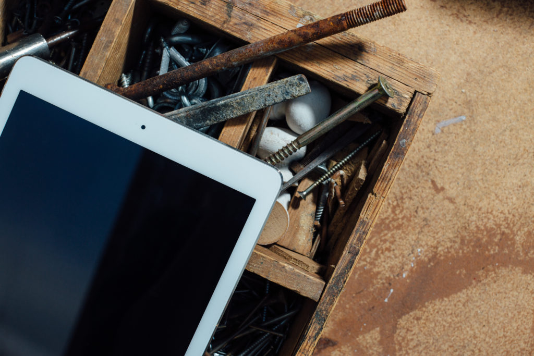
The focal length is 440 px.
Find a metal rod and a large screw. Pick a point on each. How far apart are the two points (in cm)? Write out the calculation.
Metal rod: pixel (240, 103), depth ≈ 25.5 cm
Large screw: pixel (332, 120), depth ≈ 26.1 cm
Difference in the image plane ≈ 5.4 cm
Depth difference = 26.1 - 25.5 = 0.6 cm
Distance = √(difference in the image plane² + depth difference²) = √(5.4² + 0.6²) = 5.4 cm
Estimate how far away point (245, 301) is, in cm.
32.4
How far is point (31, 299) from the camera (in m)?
0.23
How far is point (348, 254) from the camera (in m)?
0.26
